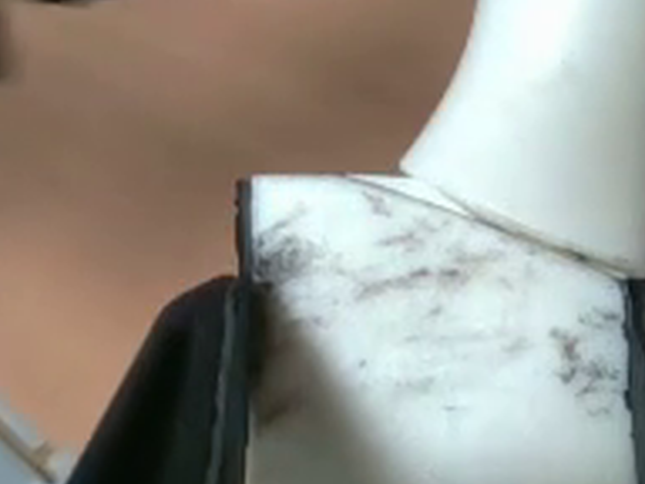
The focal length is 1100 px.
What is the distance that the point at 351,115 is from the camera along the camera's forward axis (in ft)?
2.115

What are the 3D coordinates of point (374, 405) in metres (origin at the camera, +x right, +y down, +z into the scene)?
(0.006, 0.020, 0.133)

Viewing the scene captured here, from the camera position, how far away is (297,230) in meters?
0.138

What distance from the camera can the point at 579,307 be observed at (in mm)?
135

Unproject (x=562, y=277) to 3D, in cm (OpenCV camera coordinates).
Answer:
(3.0, 0.5, 13.5)

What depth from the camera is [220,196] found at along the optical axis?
63.6cm

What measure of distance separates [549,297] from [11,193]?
60.1cm

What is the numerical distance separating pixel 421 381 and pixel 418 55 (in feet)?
1.789

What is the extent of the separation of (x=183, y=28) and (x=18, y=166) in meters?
0.143

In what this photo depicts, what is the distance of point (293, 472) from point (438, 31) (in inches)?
22.19

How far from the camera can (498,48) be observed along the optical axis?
139mm

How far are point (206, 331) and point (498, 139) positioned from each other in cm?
4.4

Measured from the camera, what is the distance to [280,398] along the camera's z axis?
133mm

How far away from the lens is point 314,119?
2.140 ft

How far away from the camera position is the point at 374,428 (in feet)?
0.435

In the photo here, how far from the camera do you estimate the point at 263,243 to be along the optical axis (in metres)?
0.137

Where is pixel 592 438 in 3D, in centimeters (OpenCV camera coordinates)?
(3.3, 2.4, 13.0)

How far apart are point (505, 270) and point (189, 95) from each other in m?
0.584
